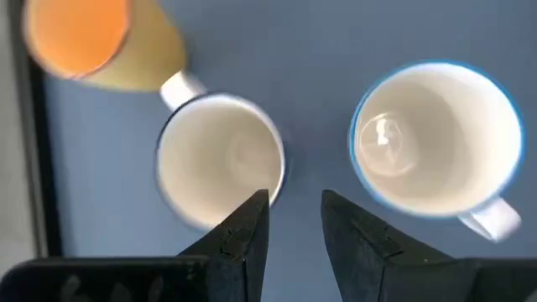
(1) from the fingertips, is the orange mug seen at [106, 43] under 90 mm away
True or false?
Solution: false
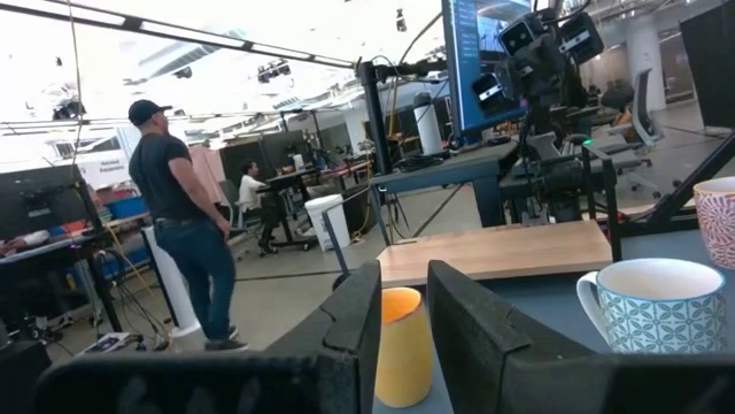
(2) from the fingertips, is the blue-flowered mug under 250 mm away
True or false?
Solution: true
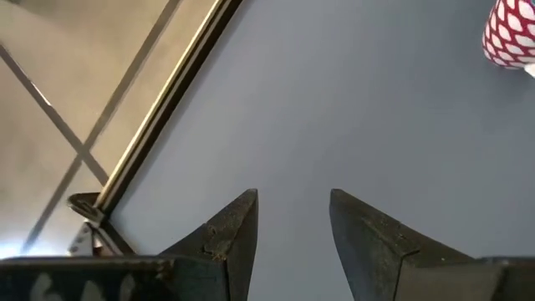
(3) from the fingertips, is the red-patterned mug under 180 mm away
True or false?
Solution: false
